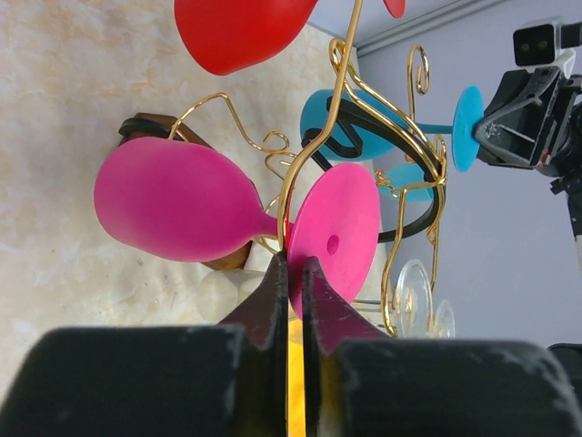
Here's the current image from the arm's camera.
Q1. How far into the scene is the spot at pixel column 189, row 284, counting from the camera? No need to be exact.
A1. 0.42 m

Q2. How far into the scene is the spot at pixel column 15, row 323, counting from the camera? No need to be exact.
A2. 0.29 m

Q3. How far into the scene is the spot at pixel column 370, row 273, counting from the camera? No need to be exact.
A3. 0.80 m

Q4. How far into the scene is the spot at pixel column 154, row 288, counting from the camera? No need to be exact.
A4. 0.39 m

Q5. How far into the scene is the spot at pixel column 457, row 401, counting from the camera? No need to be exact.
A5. 0.03 m

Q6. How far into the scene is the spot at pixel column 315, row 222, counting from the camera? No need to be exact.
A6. 0.14 m

